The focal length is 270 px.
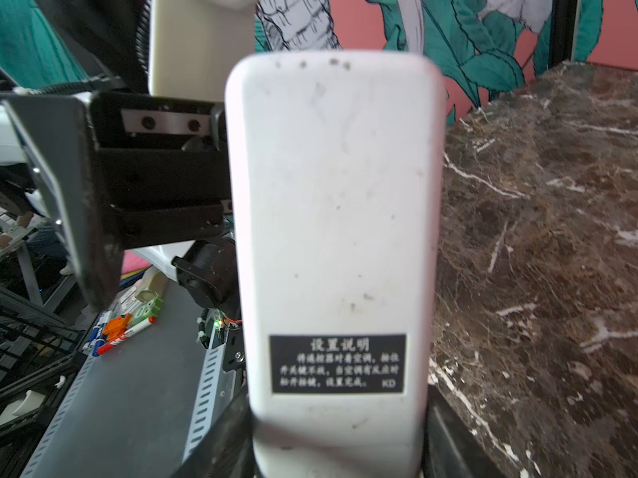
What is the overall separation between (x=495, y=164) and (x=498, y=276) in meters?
0.219

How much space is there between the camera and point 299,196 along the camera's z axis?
2.47 inches

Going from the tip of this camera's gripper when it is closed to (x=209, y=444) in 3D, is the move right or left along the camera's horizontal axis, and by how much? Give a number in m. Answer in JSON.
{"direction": "left", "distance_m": 0.032}

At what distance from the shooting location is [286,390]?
0.072 meters

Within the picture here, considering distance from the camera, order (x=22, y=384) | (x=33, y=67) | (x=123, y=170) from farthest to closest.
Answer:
(x=22, y=384)
(x=33, y=67)
(x=123, y=170)

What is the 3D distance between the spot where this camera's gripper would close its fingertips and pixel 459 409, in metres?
0.226

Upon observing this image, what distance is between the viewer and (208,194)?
0.158m

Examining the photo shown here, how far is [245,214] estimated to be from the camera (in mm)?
65

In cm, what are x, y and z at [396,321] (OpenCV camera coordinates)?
(2.0, 2.0, 6.6)

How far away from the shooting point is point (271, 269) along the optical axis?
0.218 feet

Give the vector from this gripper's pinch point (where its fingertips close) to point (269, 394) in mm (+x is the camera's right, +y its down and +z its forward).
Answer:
(-18, -14, -20)

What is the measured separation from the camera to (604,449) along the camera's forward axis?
186 mm

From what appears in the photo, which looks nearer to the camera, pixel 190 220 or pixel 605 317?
pixel 190 220

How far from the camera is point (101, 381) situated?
56.1 cm

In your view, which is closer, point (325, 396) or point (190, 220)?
point (325, 396)

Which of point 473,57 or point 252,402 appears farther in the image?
point 473,57

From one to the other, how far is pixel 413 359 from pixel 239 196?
0.059 m

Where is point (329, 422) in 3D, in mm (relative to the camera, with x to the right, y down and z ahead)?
(3, 47, 72)

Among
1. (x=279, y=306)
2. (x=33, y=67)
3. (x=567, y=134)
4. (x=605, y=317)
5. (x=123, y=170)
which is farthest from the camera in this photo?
(x=33, y=67)

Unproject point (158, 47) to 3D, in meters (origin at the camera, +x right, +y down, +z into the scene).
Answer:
(-0.073, -0.083, 0.131)

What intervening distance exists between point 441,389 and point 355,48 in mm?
578

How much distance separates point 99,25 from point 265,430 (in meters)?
0.209

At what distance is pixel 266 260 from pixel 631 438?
1.008 ft

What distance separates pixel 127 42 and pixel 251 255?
0.175 metres

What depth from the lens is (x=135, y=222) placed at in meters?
0.141

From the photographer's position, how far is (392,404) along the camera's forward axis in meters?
0.070

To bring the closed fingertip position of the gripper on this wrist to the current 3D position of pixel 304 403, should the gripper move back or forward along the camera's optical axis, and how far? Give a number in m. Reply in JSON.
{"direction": "back", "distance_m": 0.021}
